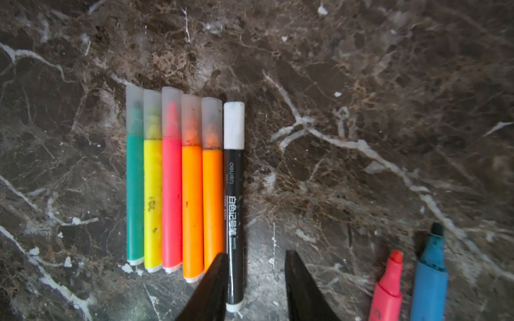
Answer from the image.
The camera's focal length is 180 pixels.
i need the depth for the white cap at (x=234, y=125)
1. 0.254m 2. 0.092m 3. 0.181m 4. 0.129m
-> 4
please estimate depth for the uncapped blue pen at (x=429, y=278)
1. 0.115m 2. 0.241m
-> 1
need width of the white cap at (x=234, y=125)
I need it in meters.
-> 0.015m
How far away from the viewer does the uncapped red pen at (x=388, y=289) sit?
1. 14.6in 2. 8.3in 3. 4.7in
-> 3
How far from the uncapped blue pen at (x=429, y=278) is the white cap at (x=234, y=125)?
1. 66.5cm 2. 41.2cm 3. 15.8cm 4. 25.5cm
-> 3
